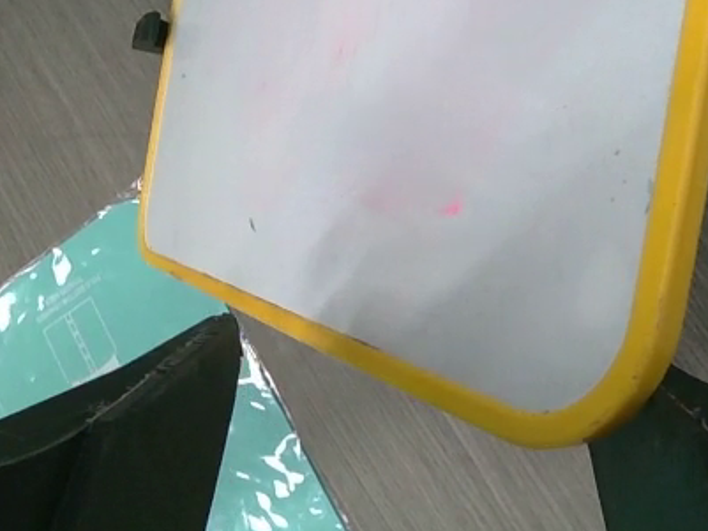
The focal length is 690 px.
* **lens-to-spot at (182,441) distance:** 0.118m.
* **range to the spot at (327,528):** 0.330m.
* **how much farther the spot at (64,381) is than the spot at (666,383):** 0.277m.
